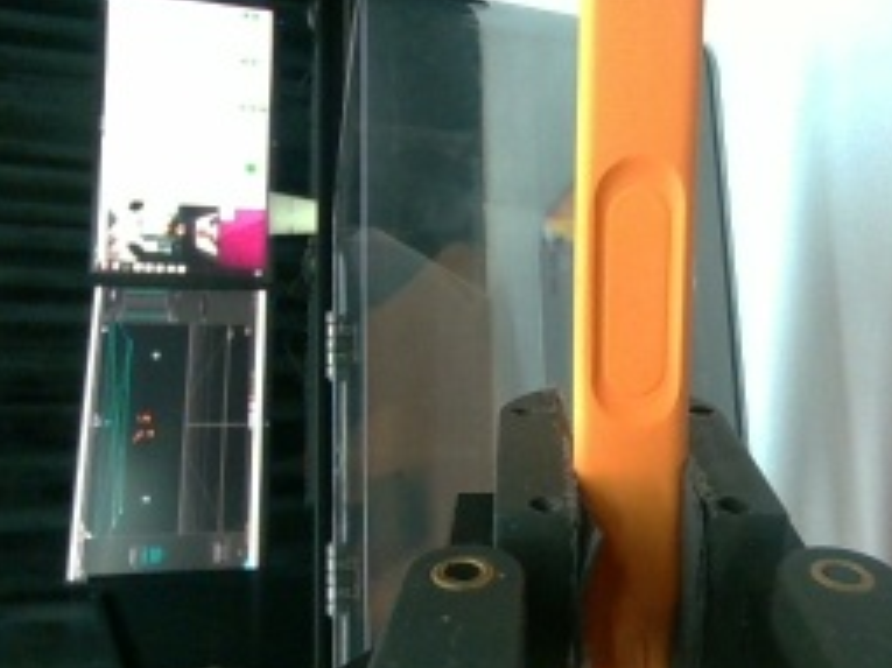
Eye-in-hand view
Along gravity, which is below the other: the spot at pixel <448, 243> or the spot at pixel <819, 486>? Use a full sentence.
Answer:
Of the spot at pixel <448, 243> and the spot at pixel <819, 486>, the spot at pixel <819, 486> is lower.
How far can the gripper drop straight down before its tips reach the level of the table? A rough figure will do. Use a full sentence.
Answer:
The fingertips are 73mm off the table.
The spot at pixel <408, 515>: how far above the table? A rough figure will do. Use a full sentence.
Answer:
Relative to the table, the height of the spot at pixel <408, 515> is 93mm.
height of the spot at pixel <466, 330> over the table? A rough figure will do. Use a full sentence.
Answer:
The spot at pixel <466, 330> is 77mm above the table.
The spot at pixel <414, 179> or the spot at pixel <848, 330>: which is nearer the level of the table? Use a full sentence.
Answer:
The one that's lower is the spot at pixel <848, 330>.
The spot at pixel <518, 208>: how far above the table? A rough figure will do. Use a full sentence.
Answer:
Relative to the table, the height of the spot at pixel <518, 208> is 63mm.
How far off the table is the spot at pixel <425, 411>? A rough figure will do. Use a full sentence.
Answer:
Measured up from the table, the spot at pixel <425, 411> is at 88mm.
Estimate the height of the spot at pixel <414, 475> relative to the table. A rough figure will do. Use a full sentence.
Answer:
Measured up from the table, the spot at pixel <414, 475> is at 91mm.
